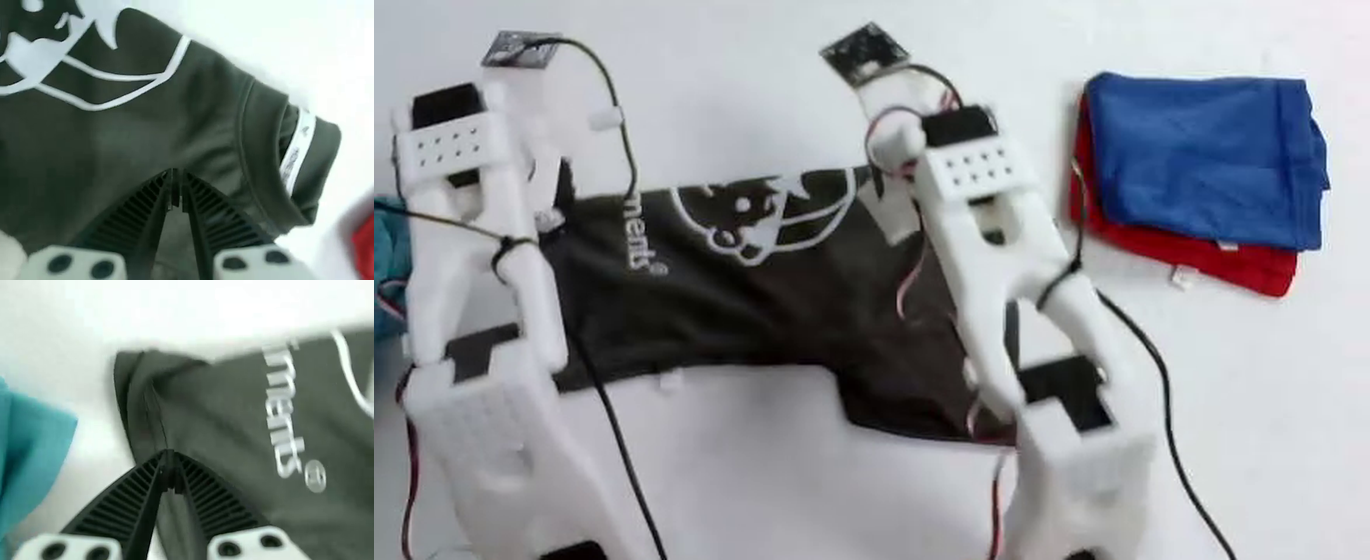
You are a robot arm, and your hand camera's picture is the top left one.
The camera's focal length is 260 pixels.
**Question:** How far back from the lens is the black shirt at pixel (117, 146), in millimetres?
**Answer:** Approx. 161 millimetres

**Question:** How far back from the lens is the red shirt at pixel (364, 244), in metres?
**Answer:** Approx. 0.167 metres

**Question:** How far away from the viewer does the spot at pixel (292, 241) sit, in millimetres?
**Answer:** Approx. 184 millimetres

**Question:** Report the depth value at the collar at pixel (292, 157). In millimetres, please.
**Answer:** Approx. 159 millimetres

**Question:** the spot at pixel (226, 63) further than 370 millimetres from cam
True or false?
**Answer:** False

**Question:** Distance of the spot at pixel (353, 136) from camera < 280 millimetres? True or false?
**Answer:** True

